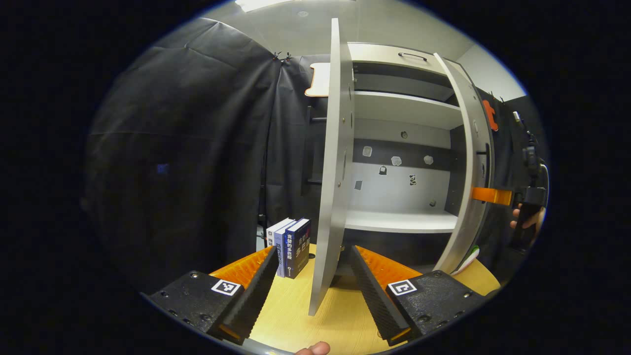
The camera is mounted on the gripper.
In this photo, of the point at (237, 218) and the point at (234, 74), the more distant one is the point at (237, 218).
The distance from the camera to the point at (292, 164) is 808 mm.
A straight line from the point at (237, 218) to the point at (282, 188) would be 288 mm long.
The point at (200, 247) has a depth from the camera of 487 mm.
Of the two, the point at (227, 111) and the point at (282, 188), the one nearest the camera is the point at (227, 111).
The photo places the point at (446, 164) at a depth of 544 mm.
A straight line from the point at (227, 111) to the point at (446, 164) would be 1007 mm long.
